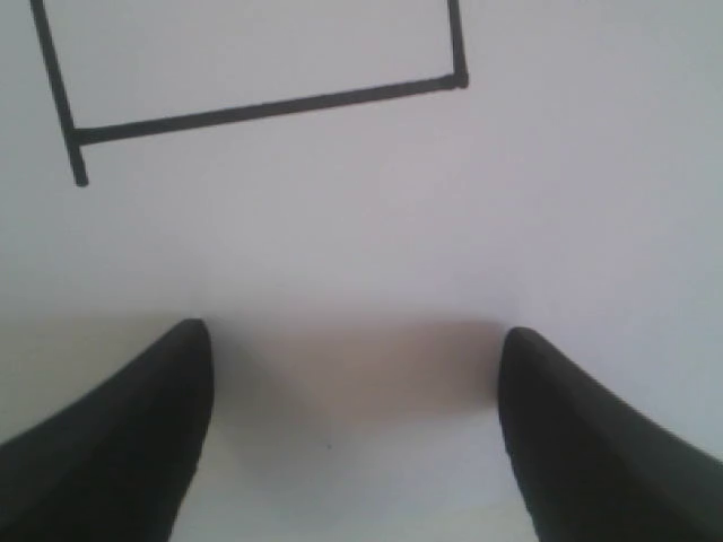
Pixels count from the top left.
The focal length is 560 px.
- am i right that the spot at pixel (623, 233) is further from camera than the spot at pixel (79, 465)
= Yes
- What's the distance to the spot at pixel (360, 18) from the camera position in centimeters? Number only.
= 11.5
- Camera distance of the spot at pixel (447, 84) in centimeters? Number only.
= 11.8
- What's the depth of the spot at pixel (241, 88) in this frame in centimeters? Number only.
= 11.6
